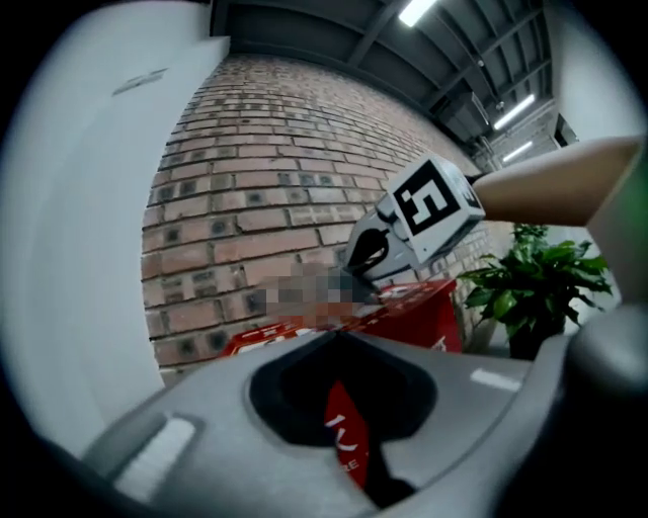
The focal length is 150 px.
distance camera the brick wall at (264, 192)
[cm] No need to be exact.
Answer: Approx. 35 cm.
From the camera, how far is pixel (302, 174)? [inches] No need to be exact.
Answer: Approx. 16 in.
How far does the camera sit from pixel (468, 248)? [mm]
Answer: Approx. 732 mm.
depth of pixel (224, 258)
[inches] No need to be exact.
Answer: Approx. 11 in.
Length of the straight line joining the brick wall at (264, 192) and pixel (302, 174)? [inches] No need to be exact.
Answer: Approx. 5 in.
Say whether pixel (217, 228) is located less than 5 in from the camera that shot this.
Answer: Nope.
